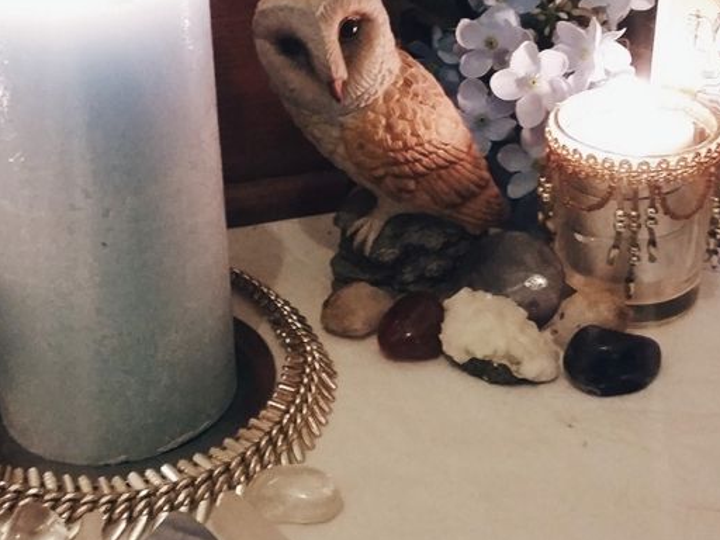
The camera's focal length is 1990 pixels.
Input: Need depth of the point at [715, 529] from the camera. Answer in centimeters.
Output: approx. 51.1 cm
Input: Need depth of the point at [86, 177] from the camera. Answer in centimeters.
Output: approx. 49.6 cm
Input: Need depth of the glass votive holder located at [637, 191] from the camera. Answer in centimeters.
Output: approx. 56.5 cm
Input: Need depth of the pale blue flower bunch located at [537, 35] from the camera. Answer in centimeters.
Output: approx. 61.6 cm
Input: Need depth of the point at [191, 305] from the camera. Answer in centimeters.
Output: approx. 52.4 cm
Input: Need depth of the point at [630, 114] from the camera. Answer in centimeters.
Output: approx. 59.3 cm
